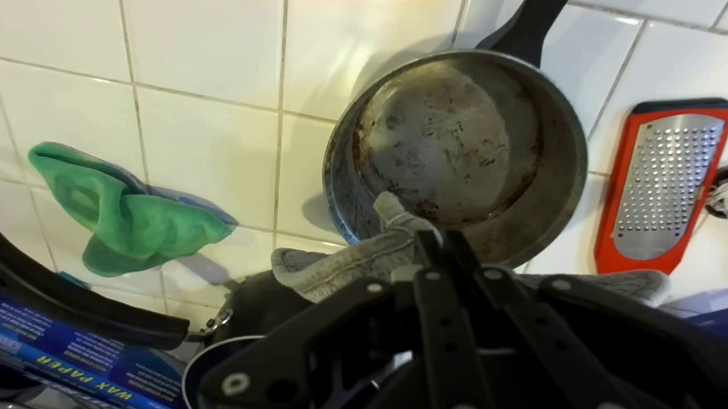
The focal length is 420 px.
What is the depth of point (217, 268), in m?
0.408
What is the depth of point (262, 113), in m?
0.317
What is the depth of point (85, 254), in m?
0.338
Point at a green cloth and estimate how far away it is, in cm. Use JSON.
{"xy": [150, 229], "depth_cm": 34.6}
